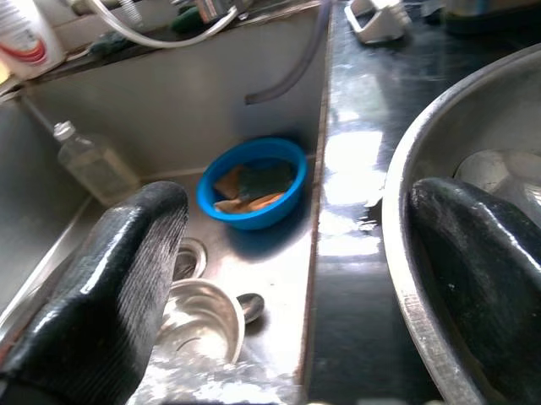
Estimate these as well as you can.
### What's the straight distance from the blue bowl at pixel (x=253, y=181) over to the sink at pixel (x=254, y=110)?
That's roughly 0.108 m.

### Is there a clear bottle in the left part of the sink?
Yes, a clear bottle is leaning in the left part of the sink.

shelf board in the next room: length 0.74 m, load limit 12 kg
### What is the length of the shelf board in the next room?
0.74 m

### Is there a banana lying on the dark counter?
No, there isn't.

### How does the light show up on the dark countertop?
As bright, glossy reflections.

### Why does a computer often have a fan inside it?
The fan moves air over the hot parts to keep them from overheating.

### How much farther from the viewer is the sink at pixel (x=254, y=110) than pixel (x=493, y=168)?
0.358 m.

